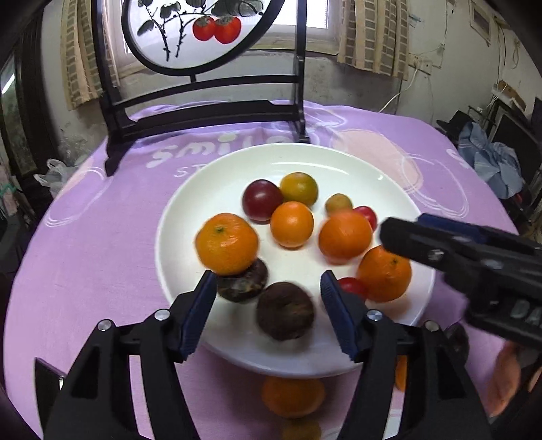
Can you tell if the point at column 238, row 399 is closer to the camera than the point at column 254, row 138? Yes
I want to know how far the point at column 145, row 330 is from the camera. 0.062 meters
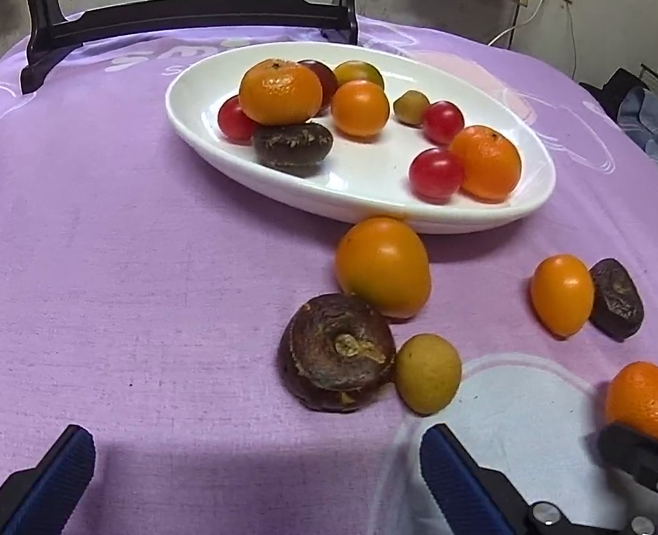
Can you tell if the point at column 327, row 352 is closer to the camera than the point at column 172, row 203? Yes
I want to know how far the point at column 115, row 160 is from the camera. 0.213 meters
